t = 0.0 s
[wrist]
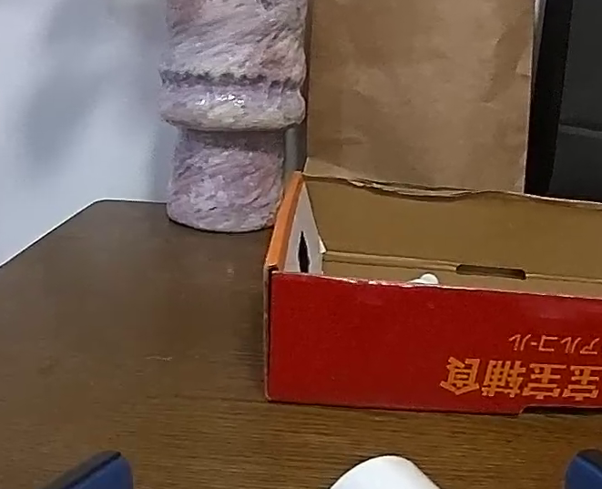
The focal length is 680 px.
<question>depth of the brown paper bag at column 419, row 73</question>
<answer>About 59.4 cm.</answer>
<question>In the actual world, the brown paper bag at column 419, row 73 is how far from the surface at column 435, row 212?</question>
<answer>Straight line: 14.2 cm.</answer>
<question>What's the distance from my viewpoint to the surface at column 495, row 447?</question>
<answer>Roughly 30.7 cm.</answer>
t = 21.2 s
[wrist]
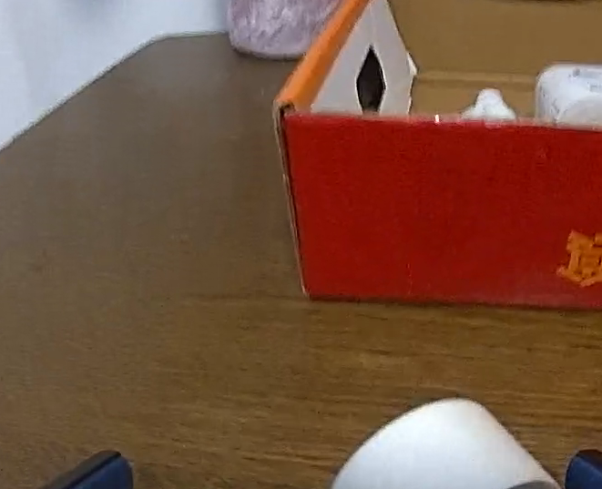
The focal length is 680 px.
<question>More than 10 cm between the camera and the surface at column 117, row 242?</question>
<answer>yes</answer>
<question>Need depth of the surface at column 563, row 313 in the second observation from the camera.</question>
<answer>21.9 cm from the camera.</answer>
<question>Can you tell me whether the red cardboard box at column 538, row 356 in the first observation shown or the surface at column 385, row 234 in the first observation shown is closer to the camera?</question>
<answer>The closer one is the red cardboard box at column 538, row 356 in the first observation shown.</answer>
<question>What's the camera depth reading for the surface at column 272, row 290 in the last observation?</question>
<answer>The surface at column 272, row 290 in the last observation sits about 24.7 cm away.</answer>
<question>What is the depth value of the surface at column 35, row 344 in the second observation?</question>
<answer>It's roughly 23.4 cm from the lens.</answer>
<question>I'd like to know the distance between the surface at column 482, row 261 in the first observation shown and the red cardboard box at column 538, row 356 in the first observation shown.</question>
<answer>Approximately 23.0 cm.</answer>
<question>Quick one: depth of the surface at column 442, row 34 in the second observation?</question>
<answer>39.5 cm.</answer>
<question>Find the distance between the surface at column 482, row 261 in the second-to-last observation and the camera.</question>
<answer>Maybe 54.3 cm.</answer>
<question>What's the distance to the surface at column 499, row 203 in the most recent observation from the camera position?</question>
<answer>Somewhere near 19.9 cm.</answer>
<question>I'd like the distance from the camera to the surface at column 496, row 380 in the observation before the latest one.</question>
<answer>Roughly 32.5 cm.</answer>
